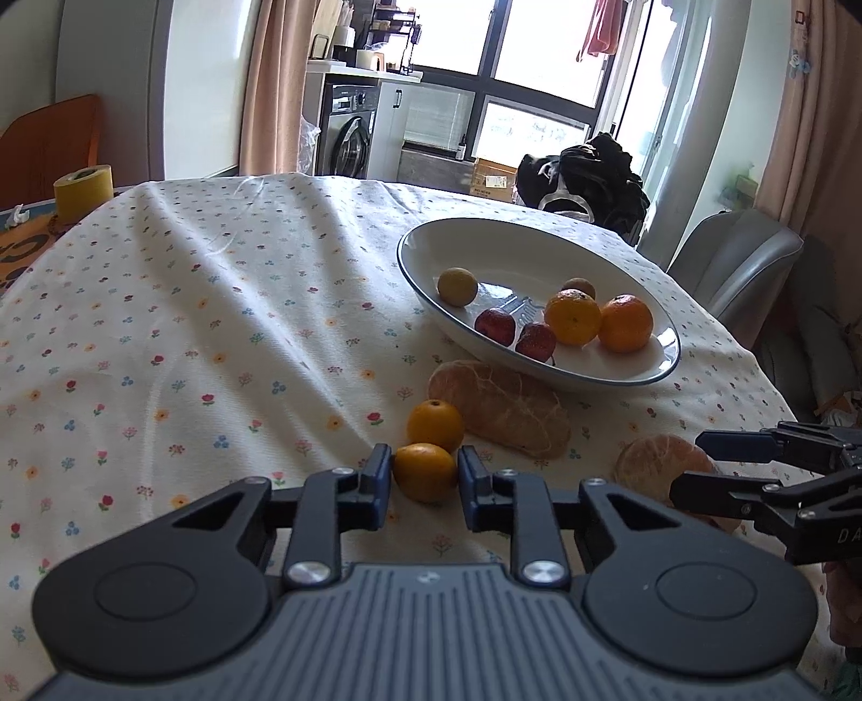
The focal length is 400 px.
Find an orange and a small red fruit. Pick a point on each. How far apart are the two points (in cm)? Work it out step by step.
Orange: pixel (626, 320), depth ≈ 25.3 cm
Small red fruit: pixel (495, 324), depth ≈ 23.1 cm
Offset across the image ≈ 9.9 cm
Depth offset = 25.3 - 23.1 = 2.2 cm
Distance = sqrt(offset across the image^2 + depth offset^2) = sqrt(9.9^2 + 2.2^2) = 10.1 cm
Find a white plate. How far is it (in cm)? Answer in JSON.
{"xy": [519, 263], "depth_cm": 33.2}
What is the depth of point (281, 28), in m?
0.815
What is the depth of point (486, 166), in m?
2.328
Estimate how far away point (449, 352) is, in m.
0.243
